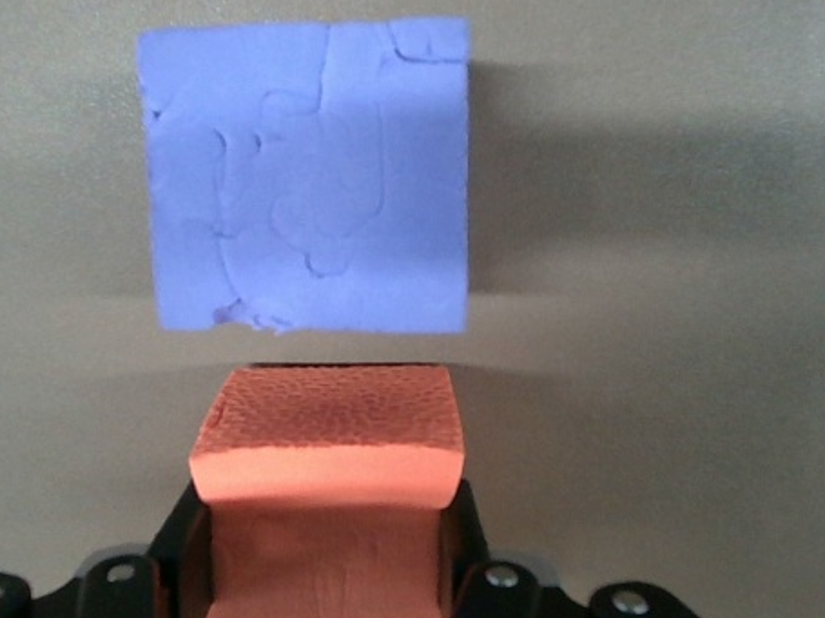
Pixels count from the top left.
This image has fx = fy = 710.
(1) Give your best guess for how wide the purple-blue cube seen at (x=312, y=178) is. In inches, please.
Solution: 2.4 in
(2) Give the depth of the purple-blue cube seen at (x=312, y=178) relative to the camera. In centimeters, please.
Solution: 13.3 cm
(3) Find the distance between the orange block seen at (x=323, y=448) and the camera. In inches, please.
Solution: 5.7 in
